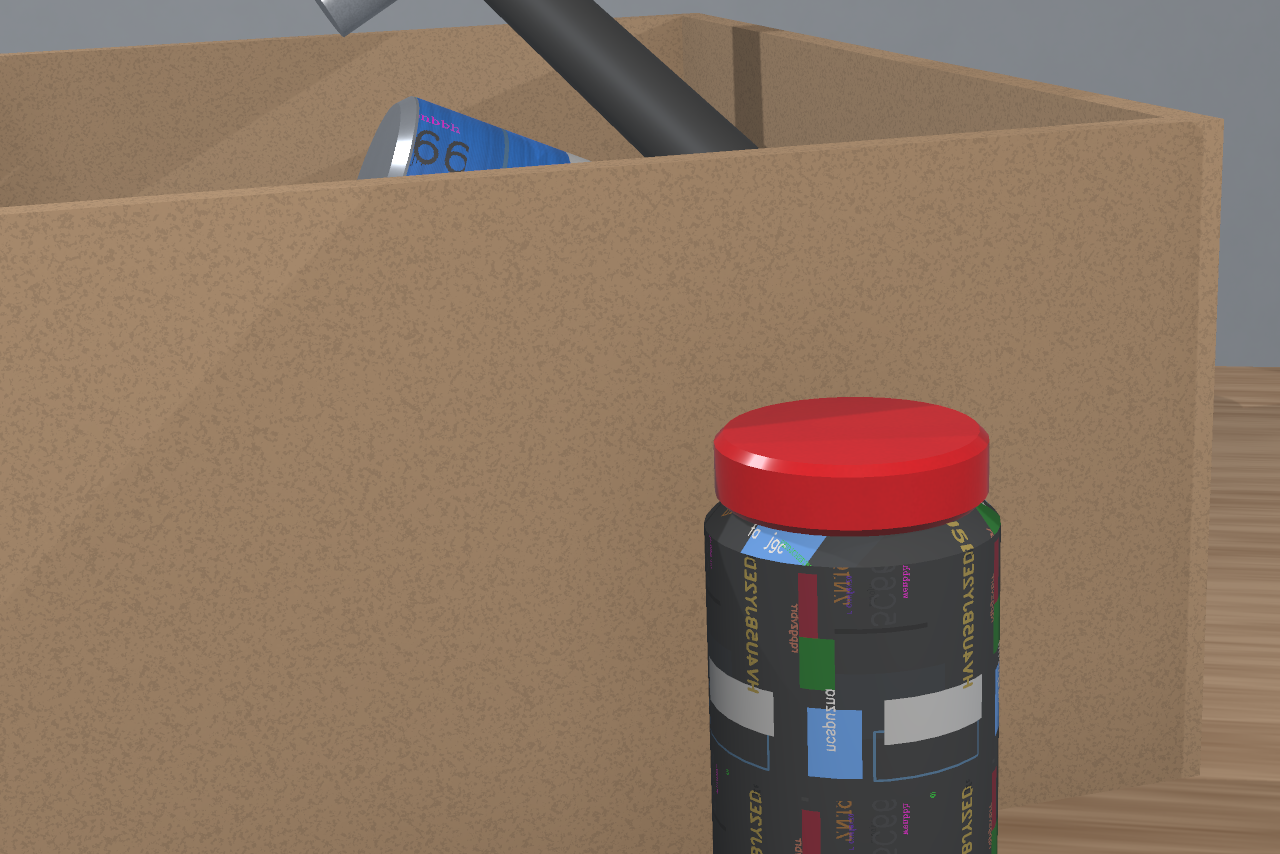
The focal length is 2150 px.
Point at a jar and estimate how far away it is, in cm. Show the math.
Position in the image: (853, 631)
Opposite edges: (707, 625), (999, 625)
Size in the image = 999 - 707 = 292 px
True size ≈ 6.1 cm
Distance = focal length × true size / size in the image = 2150 × 6.1 / 292 = 44.9 cm
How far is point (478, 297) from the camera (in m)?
0.47
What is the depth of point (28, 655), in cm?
46.0
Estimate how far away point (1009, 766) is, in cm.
53.9
